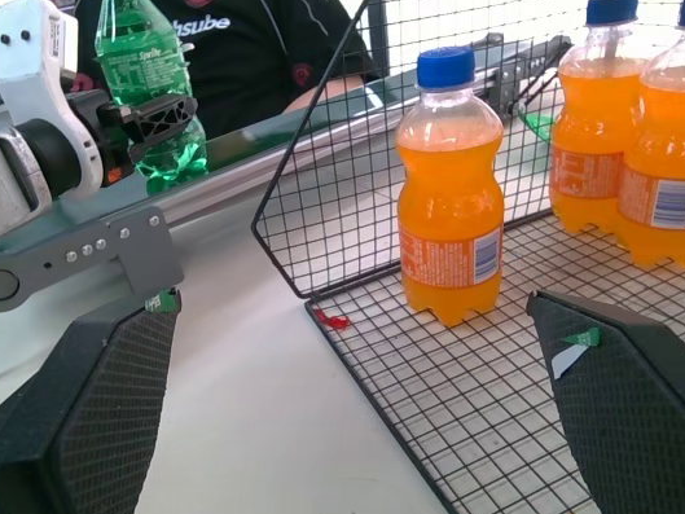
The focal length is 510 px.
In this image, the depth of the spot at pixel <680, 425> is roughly six centimetres.
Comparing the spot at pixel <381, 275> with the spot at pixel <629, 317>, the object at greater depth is the spot at pixel <381, 275>.
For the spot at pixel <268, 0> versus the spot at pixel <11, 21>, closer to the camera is the spot at pixel <11, 21>.
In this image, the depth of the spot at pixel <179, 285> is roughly forty-two centimetres.
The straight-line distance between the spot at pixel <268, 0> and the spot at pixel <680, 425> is ninety-four centimetres.
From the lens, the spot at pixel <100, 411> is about six centimetres away.
